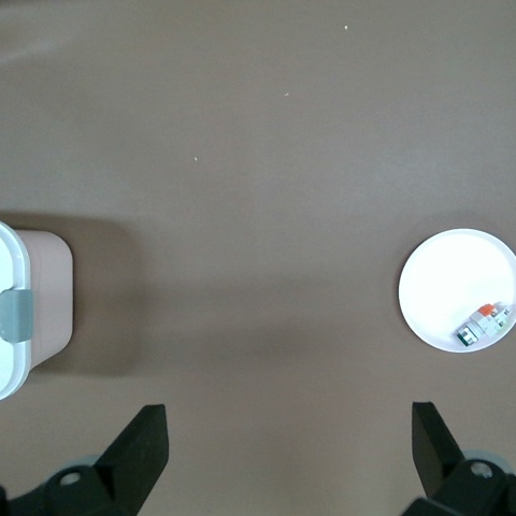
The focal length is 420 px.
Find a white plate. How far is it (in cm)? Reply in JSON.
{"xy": [461, 269], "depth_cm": 62.0}
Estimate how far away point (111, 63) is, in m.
0.62
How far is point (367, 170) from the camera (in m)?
0.62
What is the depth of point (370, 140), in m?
0.61
